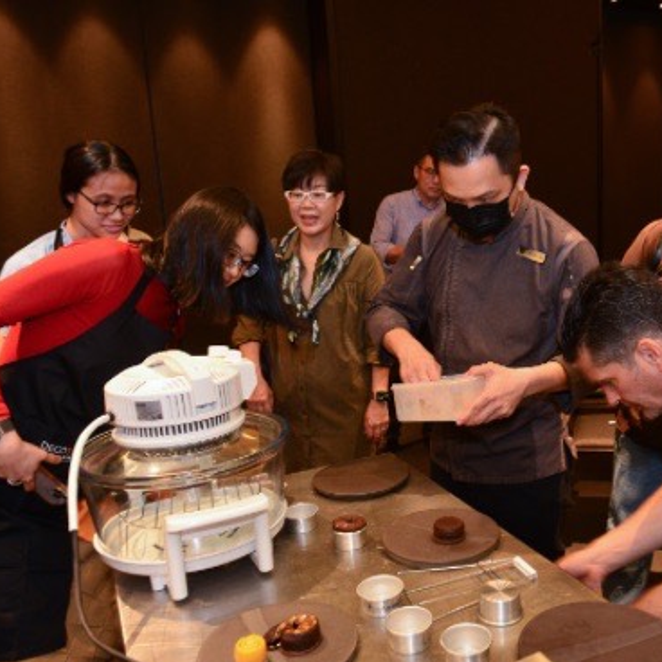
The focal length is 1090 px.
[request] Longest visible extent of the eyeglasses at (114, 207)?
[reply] I make the eyeglasses at (114, 207) about 0.15 m.
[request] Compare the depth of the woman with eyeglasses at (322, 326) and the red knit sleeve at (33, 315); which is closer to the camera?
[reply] The red knit sleeve is the nearer one.
